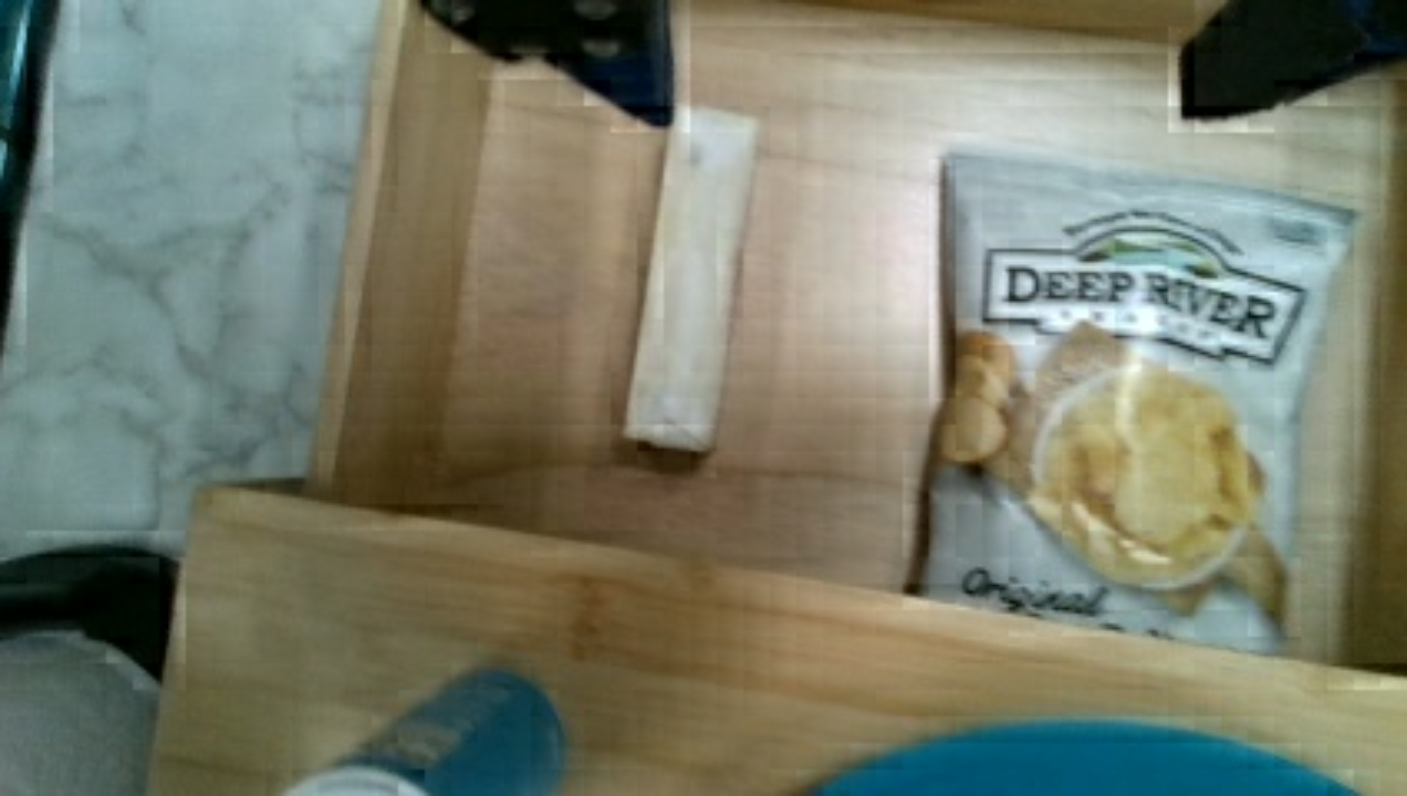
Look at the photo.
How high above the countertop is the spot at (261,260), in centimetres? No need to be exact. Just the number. 0
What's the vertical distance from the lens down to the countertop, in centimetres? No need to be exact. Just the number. 41
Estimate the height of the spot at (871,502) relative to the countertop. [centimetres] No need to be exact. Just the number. 3
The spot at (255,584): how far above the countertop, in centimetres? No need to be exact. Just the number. 13
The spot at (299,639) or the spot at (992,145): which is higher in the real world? spot at (299,639)
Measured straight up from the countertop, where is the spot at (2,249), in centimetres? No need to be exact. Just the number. 0
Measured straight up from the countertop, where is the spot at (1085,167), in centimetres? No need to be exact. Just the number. 4
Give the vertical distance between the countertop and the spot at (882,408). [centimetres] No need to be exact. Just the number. 3
